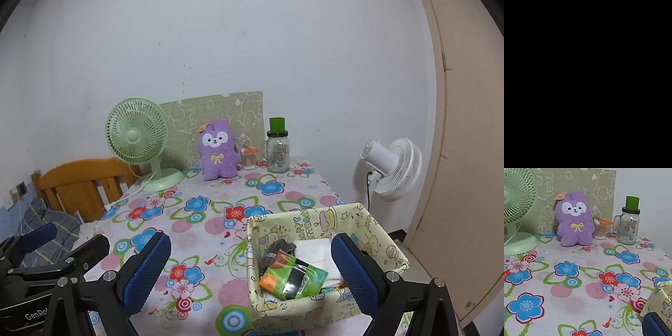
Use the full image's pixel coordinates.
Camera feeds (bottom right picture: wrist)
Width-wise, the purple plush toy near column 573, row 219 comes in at 12.4cm.
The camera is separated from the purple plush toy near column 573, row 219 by 61.7cm.
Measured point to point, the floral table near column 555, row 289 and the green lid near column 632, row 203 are 42.4cm apart.
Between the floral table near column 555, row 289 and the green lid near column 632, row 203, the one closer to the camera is the floral table.
